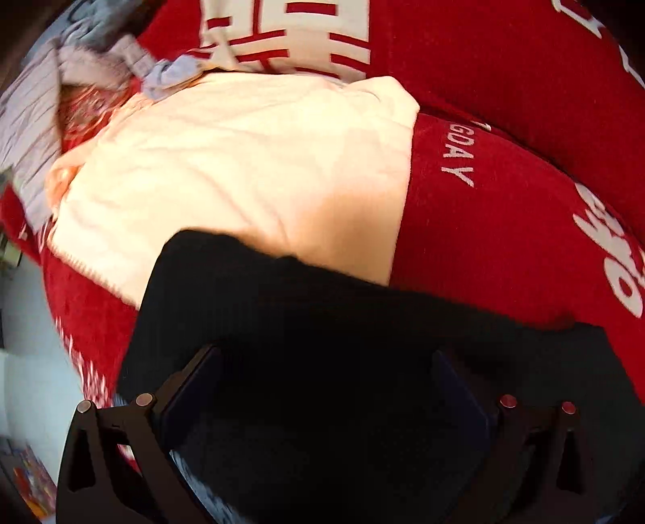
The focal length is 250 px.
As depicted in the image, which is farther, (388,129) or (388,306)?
(388,129)

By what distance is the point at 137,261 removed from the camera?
0.182 metres

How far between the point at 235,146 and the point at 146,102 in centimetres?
31.3

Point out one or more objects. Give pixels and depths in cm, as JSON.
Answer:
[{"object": "cream blanket", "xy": [242, 169], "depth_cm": 20.8}, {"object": "black pants", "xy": [343, 363], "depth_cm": 11.0}]

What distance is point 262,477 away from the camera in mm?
88

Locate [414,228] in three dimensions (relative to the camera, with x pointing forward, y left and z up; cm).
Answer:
(17.7, -6.8, 3.5)

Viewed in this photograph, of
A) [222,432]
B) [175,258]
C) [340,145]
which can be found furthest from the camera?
[340,145]

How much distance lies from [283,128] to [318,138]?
4.3cm

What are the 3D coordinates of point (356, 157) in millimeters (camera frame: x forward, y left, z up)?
(207, -29, 106)

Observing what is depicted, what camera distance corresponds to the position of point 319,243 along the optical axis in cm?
17.8

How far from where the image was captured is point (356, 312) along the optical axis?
0.119 metres

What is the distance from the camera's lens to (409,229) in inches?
6.97

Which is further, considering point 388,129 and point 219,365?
point 388,129

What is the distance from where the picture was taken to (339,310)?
0.394 feet

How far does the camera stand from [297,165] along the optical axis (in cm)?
20.6

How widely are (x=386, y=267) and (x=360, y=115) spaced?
0.178 meters

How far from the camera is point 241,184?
0.203 meters

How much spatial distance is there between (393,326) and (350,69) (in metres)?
0.342
